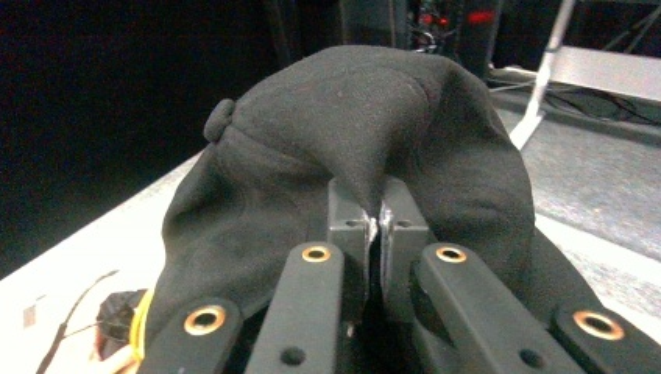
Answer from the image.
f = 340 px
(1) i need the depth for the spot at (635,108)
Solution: 1.59 m
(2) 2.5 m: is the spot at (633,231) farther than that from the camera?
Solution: No
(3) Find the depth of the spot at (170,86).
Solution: 1.38 m
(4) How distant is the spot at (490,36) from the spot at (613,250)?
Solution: 0.97 m
